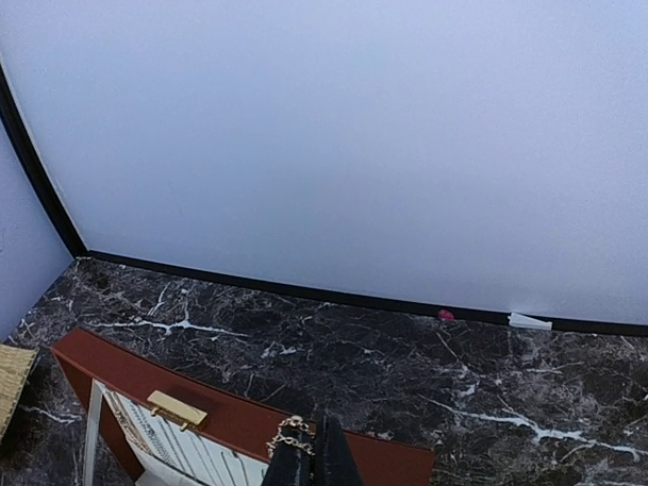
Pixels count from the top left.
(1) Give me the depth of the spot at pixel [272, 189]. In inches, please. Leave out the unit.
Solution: 17.5
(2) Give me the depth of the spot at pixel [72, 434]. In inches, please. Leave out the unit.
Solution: 13.5
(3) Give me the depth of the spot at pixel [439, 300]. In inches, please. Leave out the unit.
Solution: 18.9
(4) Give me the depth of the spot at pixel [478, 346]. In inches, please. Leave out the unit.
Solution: 15.9
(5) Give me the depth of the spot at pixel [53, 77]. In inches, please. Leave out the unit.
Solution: 16.4
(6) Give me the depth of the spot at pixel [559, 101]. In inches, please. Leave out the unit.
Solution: 10.9
